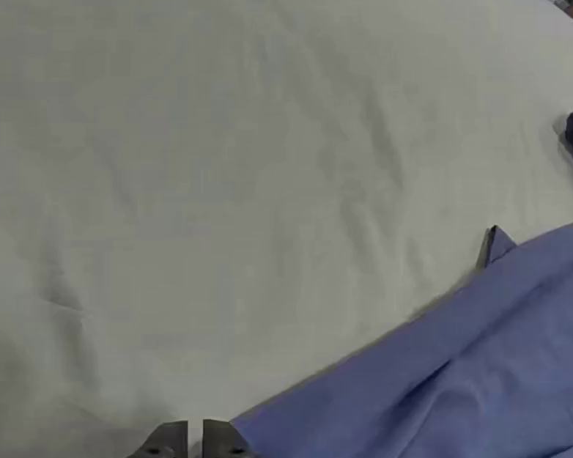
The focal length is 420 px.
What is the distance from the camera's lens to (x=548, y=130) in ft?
1.150

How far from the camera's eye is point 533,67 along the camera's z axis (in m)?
0.428

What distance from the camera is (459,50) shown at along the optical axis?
1.147 feet

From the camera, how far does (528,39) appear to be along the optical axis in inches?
19.34
